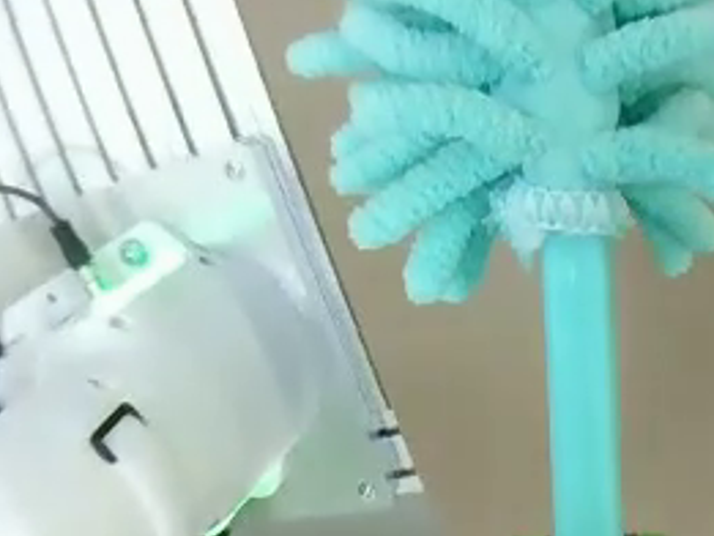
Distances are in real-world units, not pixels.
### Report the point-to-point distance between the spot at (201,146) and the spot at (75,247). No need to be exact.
Around 10 centimeters.

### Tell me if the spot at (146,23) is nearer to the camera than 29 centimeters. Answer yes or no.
No.

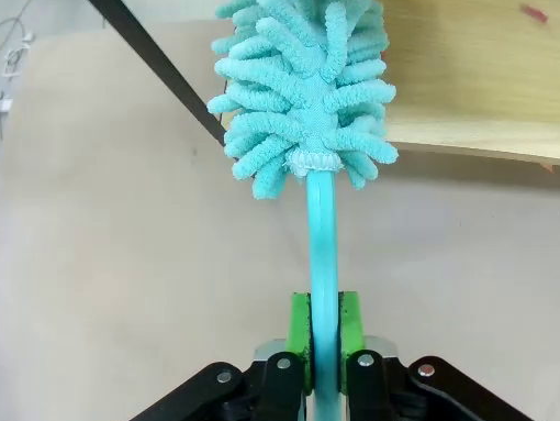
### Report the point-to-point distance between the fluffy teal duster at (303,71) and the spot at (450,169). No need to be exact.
Around 32 centimeters.

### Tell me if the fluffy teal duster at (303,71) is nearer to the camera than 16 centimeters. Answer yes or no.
Yes.

